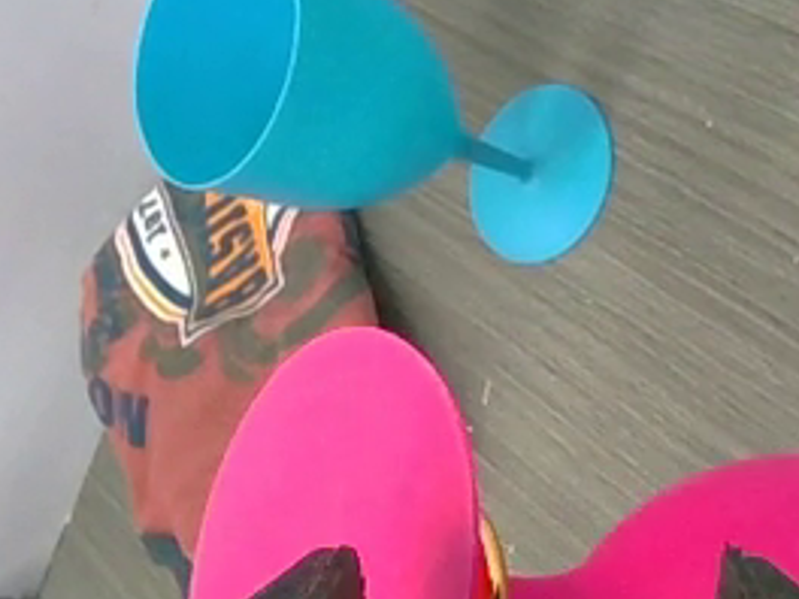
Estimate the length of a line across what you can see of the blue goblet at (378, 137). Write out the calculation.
Real span ≈ 18.0 cm
Opposite edges: (149, 15), (576, 243)
Apparent span = √((576 − 149)² + (243 − 15)²) = 484 px
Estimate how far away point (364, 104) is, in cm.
36.9
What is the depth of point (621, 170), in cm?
46.7
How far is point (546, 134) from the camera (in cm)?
48.8
